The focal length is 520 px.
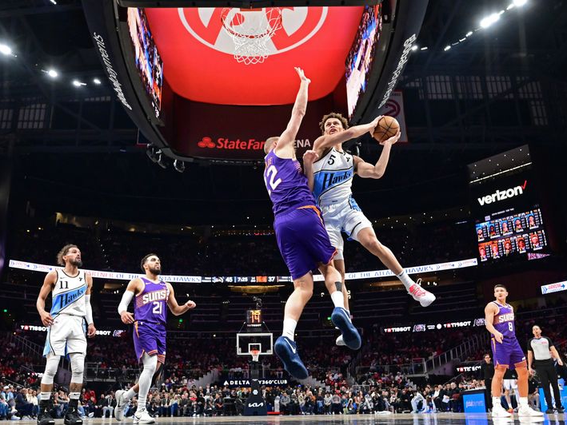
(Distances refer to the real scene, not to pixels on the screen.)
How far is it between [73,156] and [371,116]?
2836 cm

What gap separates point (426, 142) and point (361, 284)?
49.2 feet

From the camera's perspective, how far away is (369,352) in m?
31.8

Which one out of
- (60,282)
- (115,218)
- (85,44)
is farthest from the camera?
(115,218)

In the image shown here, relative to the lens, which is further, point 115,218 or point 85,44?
point 115,218

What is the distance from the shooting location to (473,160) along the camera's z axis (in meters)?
30.5

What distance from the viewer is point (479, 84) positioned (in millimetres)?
24799

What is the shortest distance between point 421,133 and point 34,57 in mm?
16161

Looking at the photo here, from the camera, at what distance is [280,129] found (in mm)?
7730

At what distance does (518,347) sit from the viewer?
27.3 feet

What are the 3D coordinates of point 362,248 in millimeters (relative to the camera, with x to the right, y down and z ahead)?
(5723, 2630, 37665)

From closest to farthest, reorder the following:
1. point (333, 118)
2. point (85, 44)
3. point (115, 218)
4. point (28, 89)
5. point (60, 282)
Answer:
point (333, 118), point (60, 282), point (85, 44), point (28, 89), point (115, 218)

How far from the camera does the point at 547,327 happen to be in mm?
27252

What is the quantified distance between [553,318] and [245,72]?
86.5 feet

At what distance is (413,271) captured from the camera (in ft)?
108

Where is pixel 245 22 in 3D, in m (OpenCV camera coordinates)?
(-0.53, -2.64, 7.22)

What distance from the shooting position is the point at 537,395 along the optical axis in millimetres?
14721

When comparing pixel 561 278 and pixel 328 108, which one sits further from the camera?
pixel 561 278

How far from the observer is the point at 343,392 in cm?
2355

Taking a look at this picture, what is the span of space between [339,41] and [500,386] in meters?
5.93

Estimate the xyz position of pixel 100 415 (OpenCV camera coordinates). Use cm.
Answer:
(-750, 830, 2126)

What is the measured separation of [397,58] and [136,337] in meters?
5.00

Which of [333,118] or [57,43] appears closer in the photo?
[333,118]
